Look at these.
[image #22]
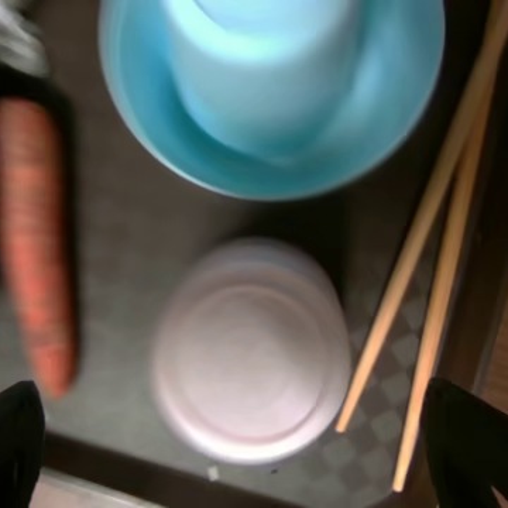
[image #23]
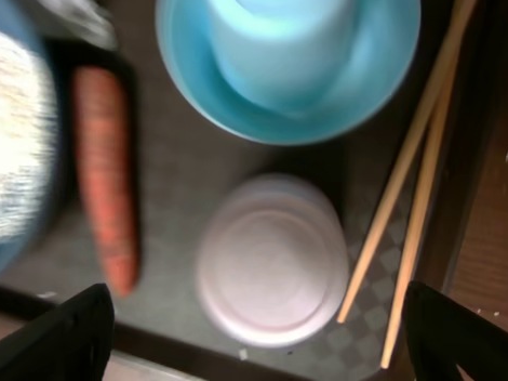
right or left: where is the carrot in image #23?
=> left
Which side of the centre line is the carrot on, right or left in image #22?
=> left
